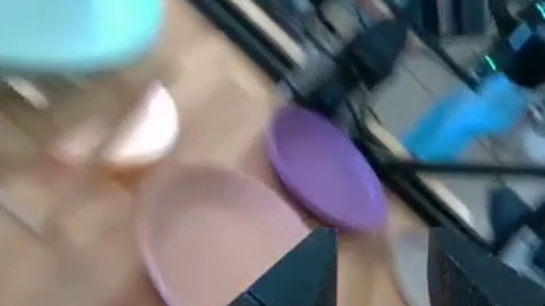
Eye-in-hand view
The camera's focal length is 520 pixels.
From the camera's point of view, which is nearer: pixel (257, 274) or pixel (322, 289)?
Pixel (322, 289)
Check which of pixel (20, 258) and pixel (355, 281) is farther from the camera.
Pixel (355, 281)
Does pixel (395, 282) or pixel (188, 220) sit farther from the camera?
Pixel (395, 282)
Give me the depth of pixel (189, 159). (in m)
0.544 meters
